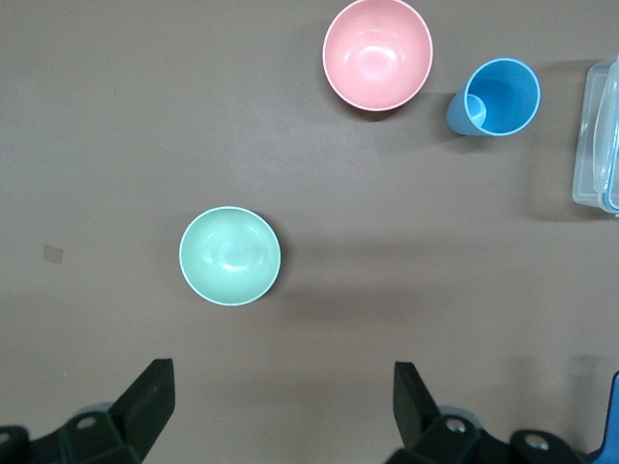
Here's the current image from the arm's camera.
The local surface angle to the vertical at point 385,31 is 57 degrees.
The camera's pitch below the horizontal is 82 degrees.
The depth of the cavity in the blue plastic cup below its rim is 9.9 cm.
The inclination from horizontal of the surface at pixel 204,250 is 40 degrees.
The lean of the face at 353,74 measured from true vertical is 75 degrees.
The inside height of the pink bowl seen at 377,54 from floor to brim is 3.4 cm.
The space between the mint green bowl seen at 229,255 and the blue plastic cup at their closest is 27.3 cm.
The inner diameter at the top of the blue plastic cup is 7.4 cm.
